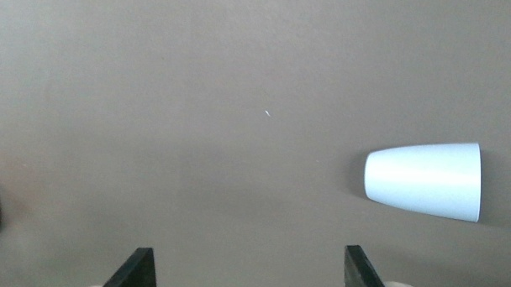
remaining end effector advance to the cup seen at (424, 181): 15.2 centimetres.
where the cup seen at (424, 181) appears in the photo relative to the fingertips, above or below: Above.
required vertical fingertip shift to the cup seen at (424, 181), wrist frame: Up: 1.3 centimetres.
